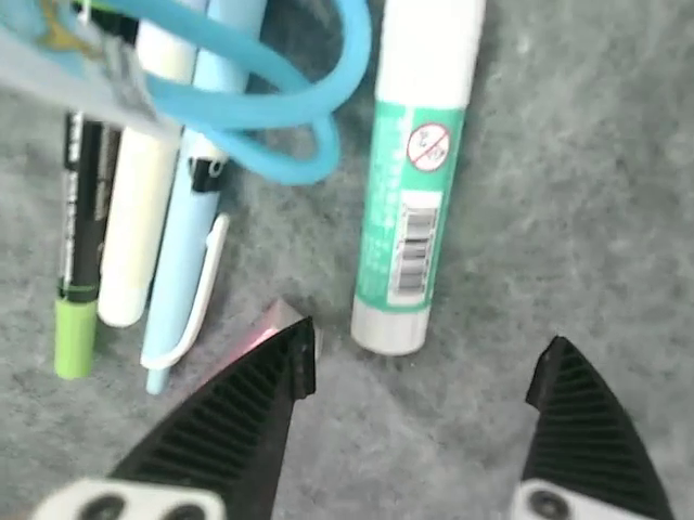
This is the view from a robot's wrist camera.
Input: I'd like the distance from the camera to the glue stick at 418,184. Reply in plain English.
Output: I'd estimate 11.5 centimeters.
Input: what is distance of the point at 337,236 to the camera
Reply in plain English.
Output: The depth is 13.6 centimeters.
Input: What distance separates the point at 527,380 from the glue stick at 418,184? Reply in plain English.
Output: 7.5 centimeters
